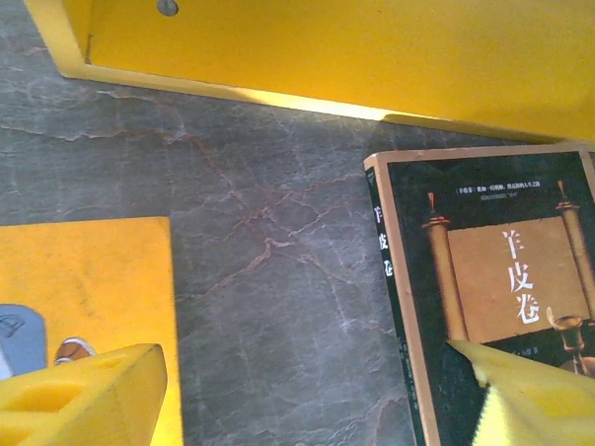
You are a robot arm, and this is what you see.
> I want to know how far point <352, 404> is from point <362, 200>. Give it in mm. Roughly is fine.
99
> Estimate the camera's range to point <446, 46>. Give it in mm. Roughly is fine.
225
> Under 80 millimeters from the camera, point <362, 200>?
no
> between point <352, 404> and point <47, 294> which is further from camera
point <352, 404>
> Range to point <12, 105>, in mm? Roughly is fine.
160
